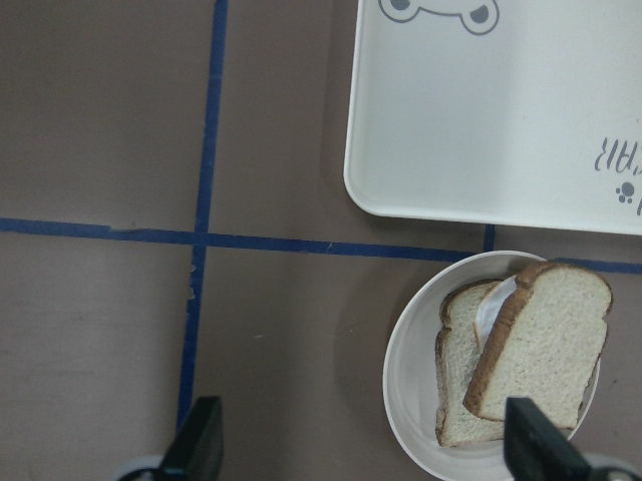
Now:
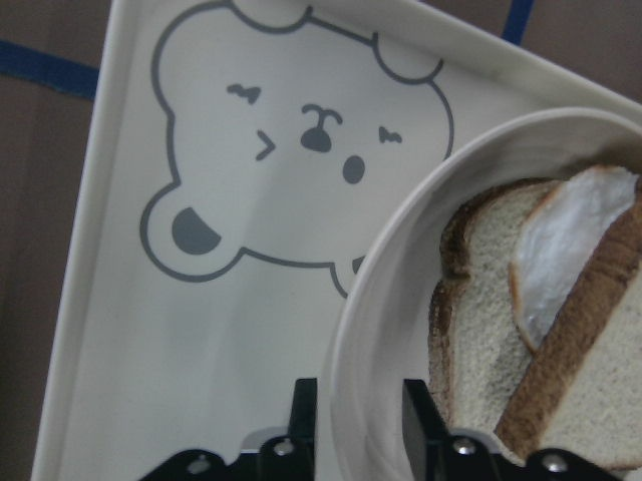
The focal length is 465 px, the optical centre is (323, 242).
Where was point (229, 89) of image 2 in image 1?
out of view
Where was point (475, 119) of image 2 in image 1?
out of view
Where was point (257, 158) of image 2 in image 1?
out of view
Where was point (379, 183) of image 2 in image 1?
out of view
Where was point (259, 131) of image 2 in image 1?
out of view
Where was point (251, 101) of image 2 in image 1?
out of view
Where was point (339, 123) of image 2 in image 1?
out of view
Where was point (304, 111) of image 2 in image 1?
out of view
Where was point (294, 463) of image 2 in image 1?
on the gripper
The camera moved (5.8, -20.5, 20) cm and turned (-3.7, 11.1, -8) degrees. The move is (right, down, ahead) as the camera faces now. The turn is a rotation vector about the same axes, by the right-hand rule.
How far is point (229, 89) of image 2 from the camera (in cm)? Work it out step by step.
Same point in image 1: out of view, so can't triangulate
Depth ≈ 15.4 cm
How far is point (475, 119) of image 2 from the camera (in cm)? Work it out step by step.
Same point in image 1: out of view, so can't triangulate
Depth ≈ 19.3 cm
